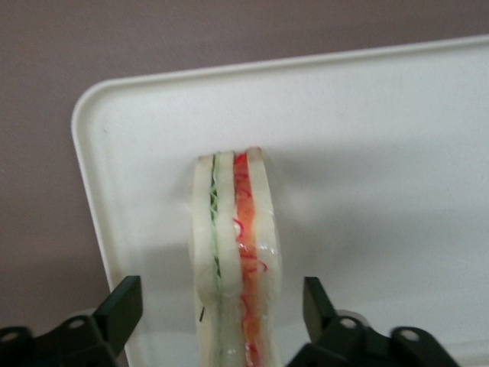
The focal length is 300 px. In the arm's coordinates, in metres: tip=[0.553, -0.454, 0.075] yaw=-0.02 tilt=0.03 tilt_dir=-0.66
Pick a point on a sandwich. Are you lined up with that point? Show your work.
Sandwich: pixel (233, 252)
Spot straight below the gripper: (224, 282)
Error right in the image ≈ 0.006 m
Error up in the image ≈ 0.021 m
Image right, in the arm's axes = (cos(yaw), sin(yaw)) = (cos(-0.02), sin(-0.02)) = (1.000, -0.020)
Image up, in the arm's axes = (-sin(yaw), cos(yaw)) = (0.020, 1.000)
Move = error right × image right + error up × image up = 0.006 × (1.000, -0.020) + 0.021 × (0.020, 1.000) = (0.006, 0.021) m
New position = tip + move = (0.553, -0.454) + (0.006, 0.021) = (0.559, -0.433) m
Distance to move = √(0.006² + 0.021²) = 0.022 m
Lined up (within 0.02 m)? 0.022 ≥ 0.02, so no
